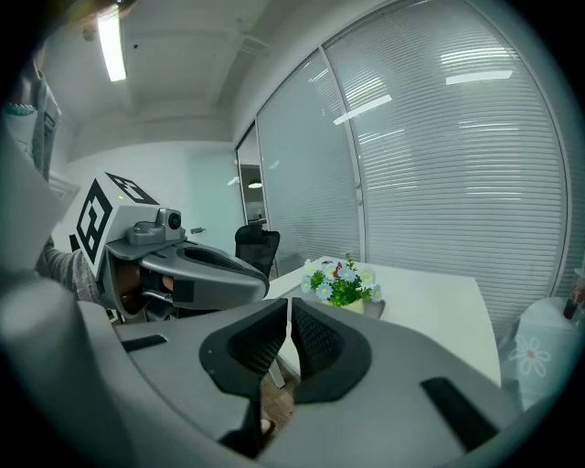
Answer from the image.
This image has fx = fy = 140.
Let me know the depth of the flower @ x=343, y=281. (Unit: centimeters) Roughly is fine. 27 centimeters
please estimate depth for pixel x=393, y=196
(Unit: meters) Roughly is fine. 0.61 meters
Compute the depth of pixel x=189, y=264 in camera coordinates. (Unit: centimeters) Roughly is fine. 9 centimeters
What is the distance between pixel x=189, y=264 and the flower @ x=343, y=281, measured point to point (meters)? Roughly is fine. 0.27 meters
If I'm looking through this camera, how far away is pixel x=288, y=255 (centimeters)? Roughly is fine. 144 centimeters
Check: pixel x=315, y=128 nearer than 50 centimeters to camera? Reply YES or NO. NO
